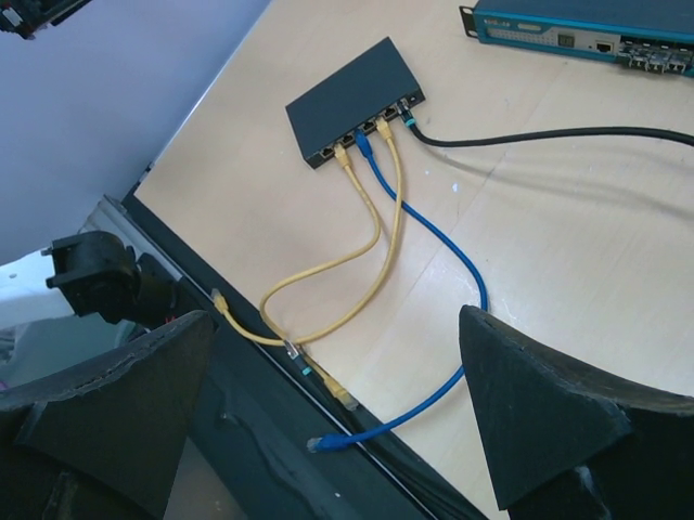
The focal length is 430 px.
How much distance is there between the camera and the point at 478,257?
40.2cm

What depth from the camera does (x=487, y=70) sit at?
0.467 m

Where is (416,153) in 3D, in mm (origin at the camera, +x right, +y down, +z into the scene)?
(75, -121, 473)

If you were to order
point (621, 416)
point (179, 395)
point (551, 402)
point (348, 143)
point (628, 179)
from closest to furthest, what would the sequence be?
point (621, 416) → point (551, 402) → point (179, 395) → point (628, 179) → point (348, 143)

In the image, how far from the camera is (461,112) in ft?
1.525

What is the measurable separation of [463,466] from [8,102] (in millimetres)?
719

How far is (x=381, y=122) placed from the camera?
488 millimetres

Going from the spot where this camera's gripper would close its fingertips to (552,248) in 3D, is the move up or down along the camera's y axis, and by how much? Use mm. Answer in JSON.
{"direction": "up", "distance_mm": 32}

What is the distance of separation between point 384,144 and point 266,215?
0.171 meters

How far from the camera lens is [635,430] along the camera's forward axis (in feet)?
0.187

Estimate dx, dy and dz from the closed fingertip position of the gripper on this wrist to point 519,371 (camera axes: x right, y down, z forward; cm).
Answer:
(4.4, 0.5, -5.3)

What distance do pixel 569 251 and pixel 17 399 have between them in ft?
1.266

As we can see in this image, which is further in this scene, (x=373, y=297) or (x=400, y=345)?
(x=373, y=297)

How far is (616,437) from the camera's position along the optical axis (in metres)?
0.061

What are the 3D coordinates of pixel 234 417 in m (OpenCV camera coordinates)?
(-0.123, 0.166, 0.458)

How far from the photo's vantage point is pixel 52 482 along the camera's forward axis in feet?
0.231

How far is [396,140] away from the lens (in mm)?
491

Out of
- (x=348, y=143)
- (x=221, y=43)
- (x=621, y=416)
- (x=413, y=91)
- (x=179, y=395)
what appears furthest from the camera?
(x=221, y=43)

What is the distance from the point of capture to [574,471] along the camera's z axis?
0.240 feet

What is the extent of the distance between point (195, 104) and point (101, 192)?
0.718ft

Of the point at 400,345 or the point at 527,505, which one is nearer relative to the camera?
the point at 527,505

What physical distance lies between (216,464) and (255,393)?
0.273 ft

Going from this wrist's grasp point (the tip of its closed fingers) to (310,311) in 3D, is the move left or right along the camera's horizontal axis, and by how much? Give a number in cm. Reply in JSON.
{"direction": "left", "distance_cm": 3.6}

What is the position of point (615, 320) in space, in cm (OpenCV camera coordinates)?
(21.0, 4.5, 33.5)

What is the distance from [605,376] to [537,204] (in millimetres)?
341

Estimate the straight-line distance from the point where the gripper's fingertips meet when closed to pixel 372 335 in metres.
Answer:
0.280

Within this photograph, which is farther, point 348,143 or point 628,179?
point 348,143
